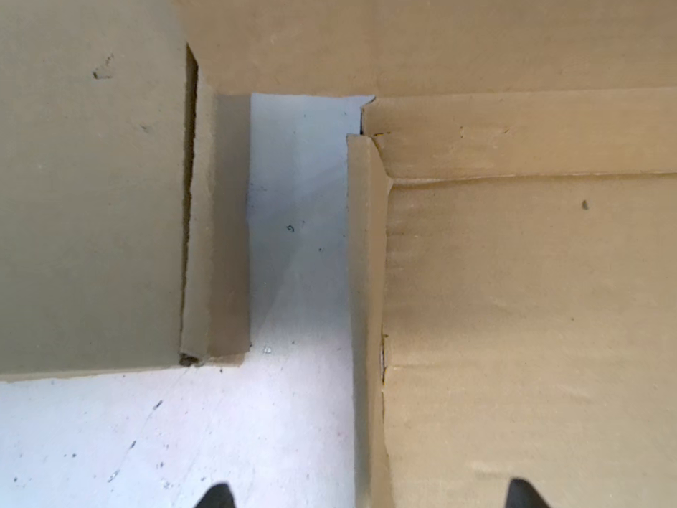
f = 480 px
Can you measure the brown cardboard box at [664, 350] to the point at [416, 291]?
10.0cm.
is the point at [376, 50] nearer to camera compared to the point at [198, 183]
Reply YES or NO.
YES.
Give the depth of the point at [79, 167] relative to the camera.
16.7cm.
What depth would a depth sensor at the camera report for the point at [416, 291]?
20.0cm.
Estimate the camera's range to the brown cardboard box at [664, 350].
18.6cm.
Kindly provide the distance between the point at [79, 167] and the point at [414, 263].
12.8cm.
